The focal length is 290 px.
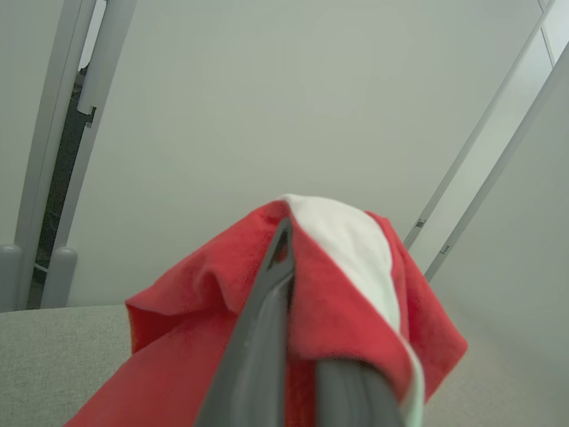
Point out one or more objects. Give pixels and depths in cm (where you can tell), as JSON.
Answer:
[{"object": "grey seat", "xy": [15, 362], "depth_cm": 23.7}, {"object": "red garment", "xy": [341, 320]}]

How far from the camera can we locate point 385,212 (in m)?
0.985

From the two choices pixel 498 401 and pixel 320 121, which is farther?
pixel 320 121

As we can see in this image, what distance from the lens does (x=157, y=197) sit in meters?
0.569

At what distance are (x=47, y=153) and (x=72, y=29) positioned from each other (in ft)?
0.601

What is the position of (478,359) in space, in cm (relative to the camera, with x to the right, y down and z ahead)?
(38.2, 28.9, 54.1)

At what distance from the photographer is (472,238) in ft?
3.265

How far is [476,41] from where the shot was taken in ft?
2.597

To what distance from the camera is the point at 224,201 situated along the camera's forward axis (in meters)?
0.651

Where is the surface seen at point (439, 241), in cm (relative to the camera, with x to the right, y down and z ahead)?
(61.2, 11.2, 110.9)

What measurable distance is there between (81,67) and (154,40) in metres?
0.111

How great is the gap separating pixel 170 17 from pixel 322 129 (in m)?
0.370

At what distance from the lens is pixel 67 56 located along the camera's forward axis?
0.405m

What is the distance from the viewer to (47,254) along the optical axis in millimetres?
522

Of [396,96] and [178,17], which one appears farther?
[396,96]

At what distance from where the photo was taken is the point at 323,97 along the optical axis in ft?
2.100

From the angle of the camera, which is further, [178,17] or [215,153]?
[215,153]

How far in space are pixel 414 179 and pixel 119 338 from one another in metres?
0.957
